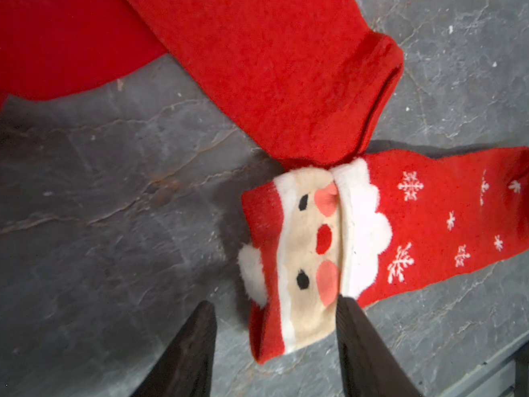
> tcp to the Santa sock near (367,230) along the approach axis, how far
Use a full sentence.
The forward offset of the Santa sock near (367,230) from the gripper's fingertips along the approach axis is 1.7 inches.
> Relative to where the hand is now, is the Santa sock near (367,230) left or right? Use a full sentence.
To reach the Santa sock near (367,230), the hand has to go right.
